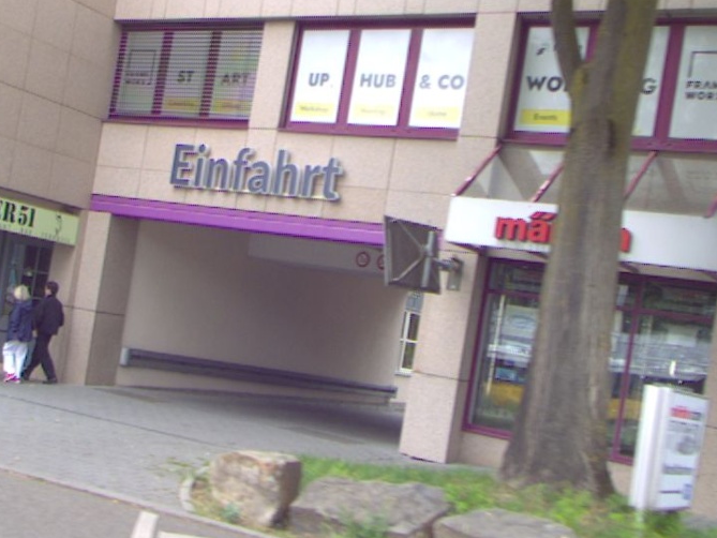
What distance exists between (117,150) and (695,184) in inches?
383

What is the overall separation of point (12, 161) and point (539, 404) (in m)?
10.8

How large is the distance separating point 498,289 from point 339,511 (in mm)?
7624

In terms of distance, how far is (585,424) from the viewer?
9.11 metres

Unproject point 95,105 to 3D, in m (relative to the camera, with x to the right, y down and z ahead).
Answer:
(-4.63, -2.75, 18.39)

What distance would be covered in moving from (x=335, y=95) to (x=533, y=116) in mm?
3221

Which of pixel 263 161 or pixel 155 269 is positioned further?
pixel 155 269

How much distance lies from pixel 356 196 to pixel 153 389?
6.36 meters

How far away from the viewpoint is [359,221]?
52.0 feet

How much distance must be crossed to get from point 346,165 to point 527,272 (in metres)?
3.14

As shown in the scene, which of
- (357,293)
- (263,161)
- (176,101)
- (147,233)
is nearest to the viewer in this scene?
(263,161)

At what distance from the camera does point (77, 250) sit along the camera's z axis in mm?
18363

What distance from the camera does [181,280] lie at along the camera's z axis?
2020 cm

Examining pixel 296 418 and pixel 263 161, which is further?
pixel 296 418

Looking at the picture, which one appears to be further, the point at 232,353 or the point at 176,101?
the point at 232,353

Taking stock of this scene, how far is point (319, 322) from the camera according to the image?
2481 cm

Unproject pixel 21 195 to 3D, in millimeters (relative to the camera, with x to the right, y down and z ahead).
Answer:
(-5769, -1204, 17780)

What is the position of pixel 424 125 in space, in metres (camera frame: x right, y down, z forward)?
(0.94, -2.00, 15.70)

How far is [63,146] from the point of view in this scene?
17.8 m

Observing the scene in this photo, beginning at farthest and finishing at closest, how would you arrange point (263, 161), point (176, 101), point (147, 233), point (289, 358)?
1. point (289, 358)
2. point (147, 233)
3. point (176, 101)
4. point (263, 161)

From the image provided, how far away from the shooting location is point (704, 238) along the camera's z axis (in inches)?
480

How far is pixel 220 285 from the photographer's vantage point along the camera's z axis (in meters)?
21.3

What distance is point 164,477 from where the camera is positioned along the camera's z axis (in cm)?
946
